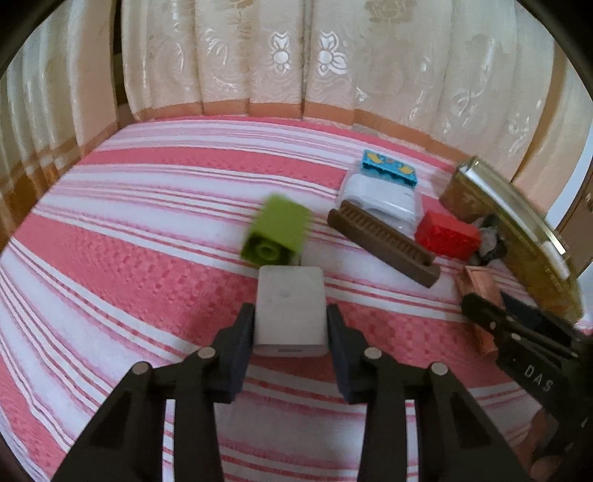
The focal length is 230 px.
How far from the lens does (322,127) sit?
13.59 inches

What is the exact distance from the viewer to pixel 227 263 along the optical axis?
5.95 inches

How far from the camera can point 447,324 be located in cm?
13.3

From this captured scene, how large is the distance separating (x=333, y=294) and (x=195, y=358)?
3.78 inches

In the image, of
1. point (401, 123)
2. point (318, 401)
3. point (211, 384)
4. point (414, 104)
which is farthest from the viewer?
point (401, 123)

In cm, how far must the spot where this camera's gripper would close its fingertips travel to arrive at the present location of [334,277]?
4.1

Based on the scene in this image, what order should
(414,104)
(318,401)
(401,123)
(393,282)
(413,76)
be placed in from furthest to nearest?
1. (401,123)
2. (414,104)
3. (413,76)
4. (393,282)
5. (318,401)

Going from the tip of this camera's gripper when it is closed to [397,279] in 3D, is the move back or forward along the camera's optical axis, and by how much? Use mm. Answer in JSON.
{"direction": "forward", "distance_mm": 25}

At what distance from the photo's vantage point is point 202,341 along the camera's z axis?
0.377 feet

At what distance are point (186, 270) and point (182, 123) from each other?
341 millimetres

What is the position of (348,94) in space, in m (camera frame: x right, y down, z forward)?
(0.098, -0.264, 0.301)

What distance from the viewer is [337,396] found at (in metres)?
0.102

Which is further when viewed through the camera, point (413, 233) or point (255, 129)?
point (255, 129)

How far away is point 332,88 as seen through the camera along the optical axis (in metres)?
0.295

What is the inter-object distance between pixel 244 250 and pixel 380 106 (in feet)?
1.239

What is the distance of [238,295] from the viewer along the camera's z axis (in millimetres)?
137

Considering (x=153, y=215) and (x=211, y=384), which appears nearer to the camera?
(x=211, y=384)

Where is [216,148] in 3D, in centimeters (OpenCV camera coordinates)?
(-9.6, -13.7, 26.3)

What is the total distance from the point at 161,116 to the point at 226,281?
44.0 cm

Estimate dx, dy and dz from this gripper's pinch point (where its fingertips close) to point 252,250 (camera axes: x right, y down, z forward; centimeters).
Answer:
(-2.2, -3.6, 0.3)

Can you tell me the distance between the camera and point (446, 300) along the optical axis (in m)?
0.146

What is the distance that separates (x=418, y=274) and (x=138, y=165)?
333 millimetres

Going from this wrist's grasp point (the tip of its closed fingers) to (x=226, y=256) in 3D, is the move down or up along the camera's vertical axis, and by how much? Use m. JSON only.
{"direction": "up", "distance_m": 0.033}

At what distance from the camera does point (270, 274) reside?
4.80 inches

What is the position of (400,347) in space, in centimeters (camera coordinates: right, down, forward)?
(6.9, 5.9, 12.2)

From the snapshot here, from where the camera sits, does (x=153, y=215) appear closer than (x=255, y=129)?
Yes

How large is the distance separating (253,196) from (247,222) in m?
0.035
